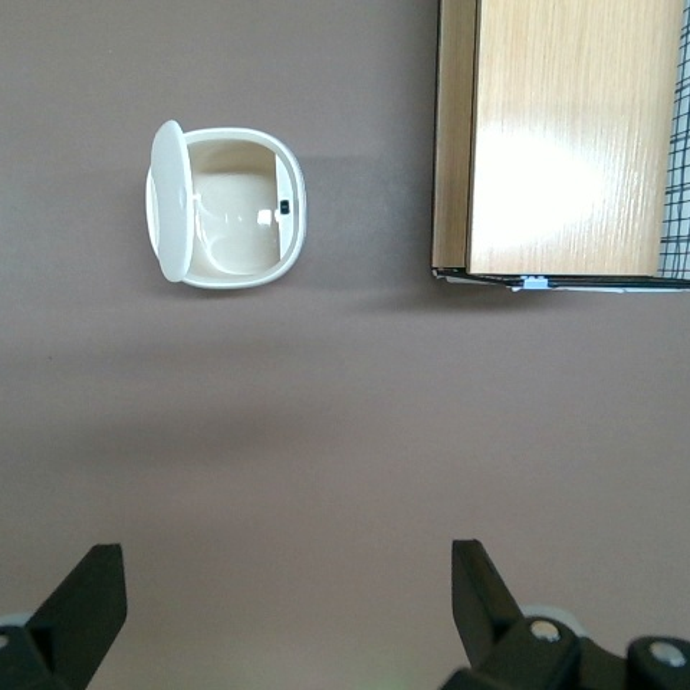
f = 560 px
Horizontal and vertical move so the jaws point at the light wooden box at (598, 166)? Answer in a sentence.
Answer: The horizontal and vertical correction to target the light wooden box is 22.0 centimeters to the right and 15.8 centimeters up.
In the left-right direction, how far is the lid from the fingers? Answer in a sentence.
Answer: The lateral offset of the lid from the gripper fingertips is 11.6 centimeters to the left.
Which direction, up or down in its own view, must the hand go to point right at the lid? Answer in a sentence.
Answer: Aiming the end effector at the lid requires, in the camera image, a move up.
In the approach direction, what's the distance between the fingertips and the lid? Answer in a sentence.
Answer: Along the gripper's pointing direction, the lid lies ahead of the fingertips by 30.0 centimeters.
what's the forward distance to the light wooden box from the fingertips along the tool axis
Answer in a sentence.
Answer: To be level with the light wooden box, the gripper must still advance 30.0 centimeters.
